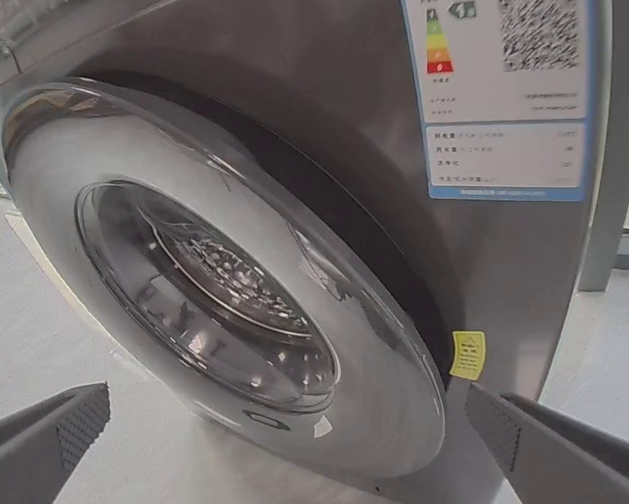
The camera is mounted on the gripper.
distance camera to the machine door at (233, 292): 49.6 cm
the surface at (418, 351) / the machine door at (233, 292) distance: 34.8 cm
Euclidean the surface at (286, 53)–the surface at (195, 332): 41.4 cm
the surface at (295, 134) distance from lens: 18.0 cm
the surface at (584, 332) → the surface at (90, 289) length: 87.2 cm
